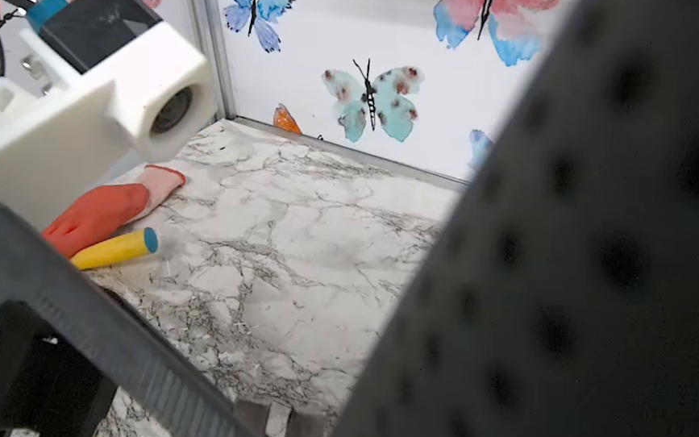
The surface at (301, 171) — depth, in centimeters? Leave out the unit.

67.3

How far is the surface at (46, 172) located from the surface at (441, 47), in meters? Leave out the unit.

0.534

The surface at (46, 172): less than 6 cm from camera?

No.

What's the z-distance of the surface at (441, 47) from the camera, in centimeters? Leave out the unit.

61.2

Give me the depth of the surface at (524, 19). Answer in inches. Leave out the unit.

21.6

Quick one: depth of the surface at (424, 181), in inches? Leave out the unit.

25.3

